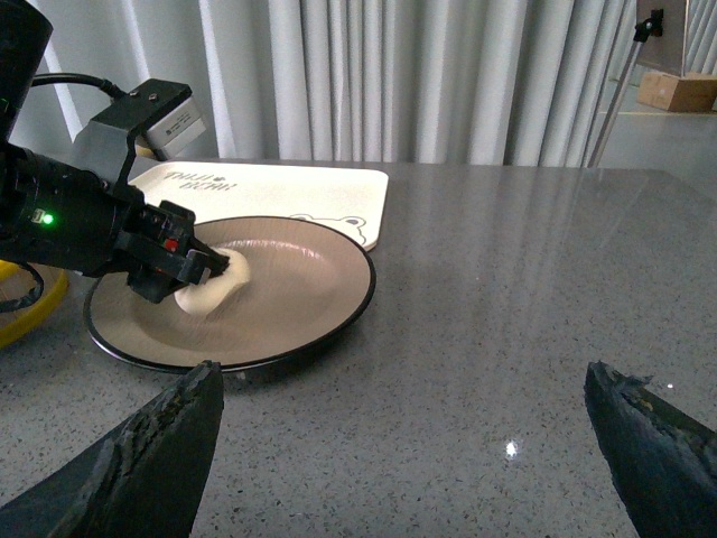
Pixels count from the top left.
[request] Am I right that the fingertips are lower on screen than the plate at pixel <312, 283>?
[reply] Yes.
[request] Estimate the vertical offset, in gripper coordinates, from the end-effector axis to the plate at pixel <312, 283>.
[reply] 0.136 meters down.
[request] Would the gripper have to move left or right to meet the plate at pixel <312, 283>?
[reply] Left.
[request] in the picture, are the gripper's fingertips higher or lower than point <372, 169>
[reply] Lower.
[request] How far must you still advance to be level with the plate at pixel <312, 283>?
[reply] Approximately 0.265 meters.
